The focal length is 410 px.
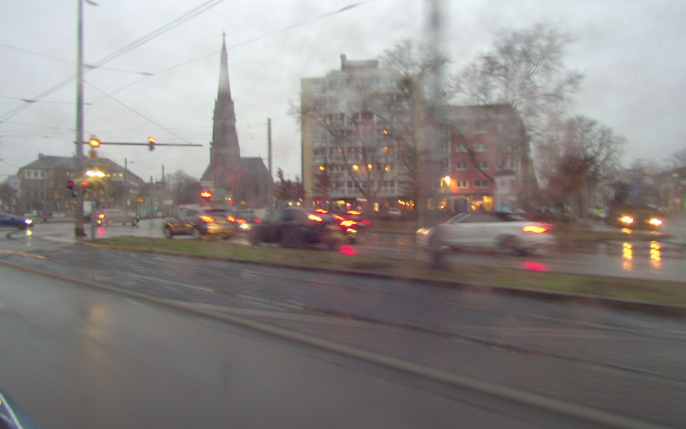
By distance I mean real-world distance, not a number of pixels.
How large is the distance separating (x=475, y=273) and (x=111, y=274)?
8300mm

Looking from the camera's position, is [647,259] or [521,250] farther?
[647,259]

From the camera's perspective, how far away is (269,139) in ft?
132

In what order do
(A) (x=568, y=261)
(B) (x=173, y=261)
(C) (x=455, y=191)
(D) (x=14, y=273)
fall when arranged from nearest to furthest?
(D) (x=14, y=273) < (A) (x=568, y=261) < (B) (x=173, y=261) < (C) (x=455, y=191)

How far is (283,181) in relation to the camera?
4583 centimetres

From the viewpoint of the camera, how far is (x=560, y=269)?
974 cm

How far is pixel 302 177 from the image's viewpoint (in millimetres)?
57287

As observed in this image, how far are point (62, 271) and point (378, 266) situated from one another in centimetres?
779

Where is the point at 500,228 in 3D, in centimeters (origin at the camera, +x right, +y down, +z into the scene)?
(507, 41, 1335)

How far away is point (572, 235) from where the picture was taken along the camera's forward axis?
21881 millimetres

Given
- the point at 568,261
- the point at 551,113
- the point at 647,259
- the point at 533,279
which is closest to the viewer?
the point at 533,279

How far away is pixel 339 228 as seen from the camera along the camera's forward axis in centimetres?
1463

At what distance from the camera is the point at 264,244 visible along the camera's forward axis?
1506 centimetres

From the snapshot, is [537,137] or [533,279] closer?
[533,279]

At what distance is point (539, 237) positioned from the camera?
41.9 feet

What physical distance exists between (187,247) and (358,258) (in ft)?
23.7

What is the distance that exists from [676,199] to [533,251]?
209 ft

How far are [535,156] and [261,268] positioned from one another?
1600 inches

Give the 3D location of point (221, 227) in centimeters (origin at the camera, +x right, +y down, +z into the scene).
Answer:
(-563, 58, 1886)

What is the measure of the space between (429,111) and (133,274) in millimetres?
7712

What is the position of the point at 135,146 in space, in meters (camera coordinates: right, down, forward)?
(-13.25, -4.24, 25.77)

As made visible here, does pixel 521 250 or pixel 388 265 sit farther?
pixel 521 250

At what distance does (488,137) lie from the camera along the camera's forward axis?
6567cm
